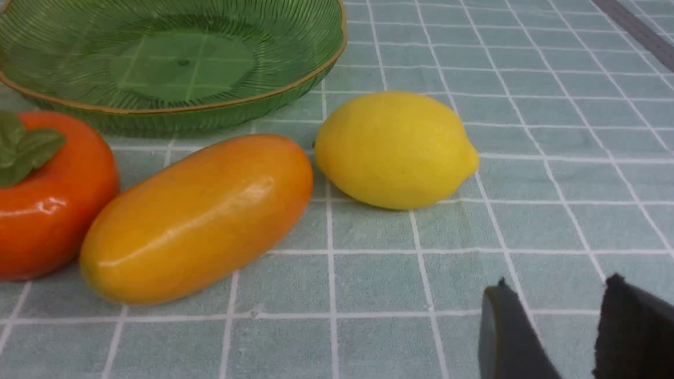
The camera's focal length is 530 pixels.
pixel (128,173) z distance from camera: 31.4cm.
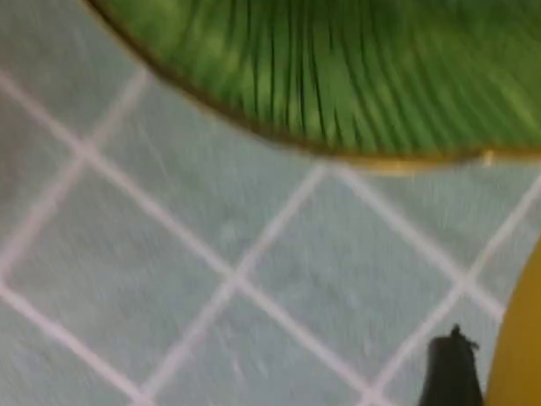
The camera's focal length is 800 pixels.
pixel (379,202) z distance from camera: 21.1cm.
